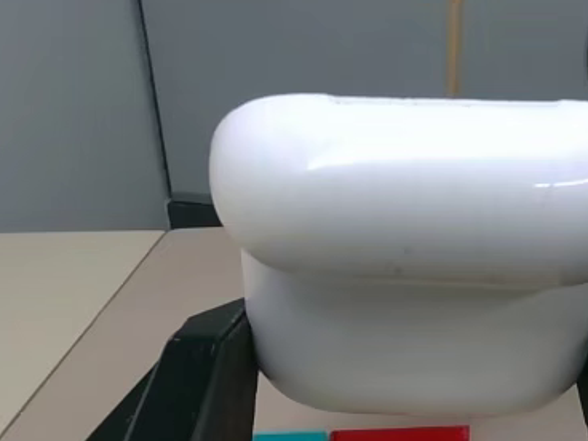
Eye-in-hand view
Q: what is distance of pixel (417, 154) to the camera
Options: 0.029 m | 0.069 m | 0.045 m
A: 0.069 m
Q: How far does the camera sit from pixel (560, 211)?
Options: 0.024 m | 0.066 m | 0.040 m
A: 0.066 m
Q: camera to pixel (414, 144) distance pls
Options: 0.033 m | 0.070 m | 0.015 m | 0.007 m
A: 0.070 m
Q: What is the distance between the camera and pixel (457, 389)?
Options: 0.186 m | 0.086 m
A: 0.086 m
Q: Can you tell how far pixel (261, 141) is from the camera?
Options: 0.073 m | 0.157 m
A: 0.073 m
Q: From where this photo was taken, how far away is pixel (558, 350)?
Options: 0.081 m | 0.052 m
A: 0.081 m
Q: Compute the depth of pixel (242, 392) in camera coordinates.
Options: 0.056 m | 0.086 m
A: 0.086 m
